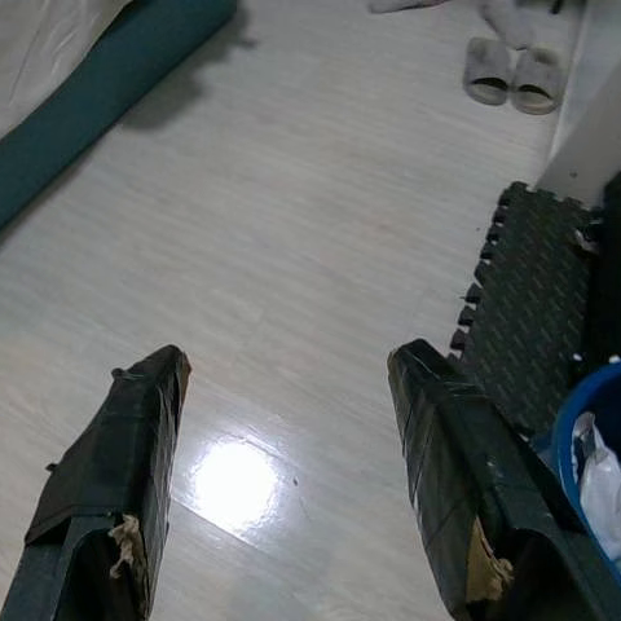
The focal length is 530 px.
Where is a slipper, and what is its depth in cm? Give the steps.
Location: (488, 74)
Opposite edges: (464, 68), (510, 75)
Size in the image = √((510 - 464)² + (75 - 68)²) = 47 px
Real size ≈ 10.7 cm
Distance = focal length × real size / size in the image = 530 × 10.7 / 47 = 120.7 cm
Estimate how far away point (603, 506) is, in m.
0.567
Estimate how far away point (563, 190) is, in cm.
106.0
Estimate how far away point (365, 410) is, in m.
0.805
